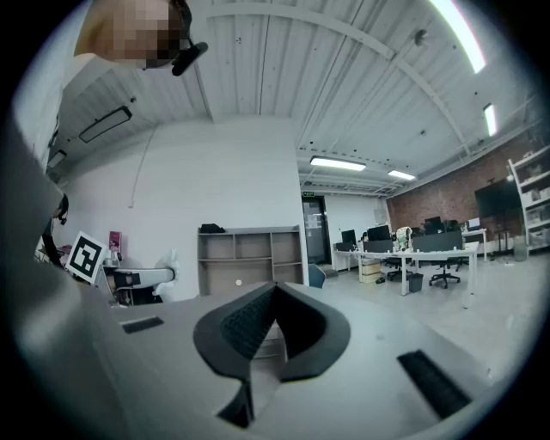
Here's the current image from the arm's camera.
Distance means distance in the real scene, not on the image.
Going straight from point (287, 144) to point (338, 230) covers 3.67 m.
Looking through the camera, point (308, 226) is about 4.19 m away.
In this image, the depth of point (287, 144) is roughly 1.46 m.
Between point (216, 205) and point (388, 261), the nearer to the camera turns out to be point (216, 205).
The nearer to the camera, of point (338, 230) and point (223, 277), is point (223, 277).
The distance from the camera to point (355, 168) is 2.21 m.
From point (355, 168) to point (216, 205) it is 2.54 m.
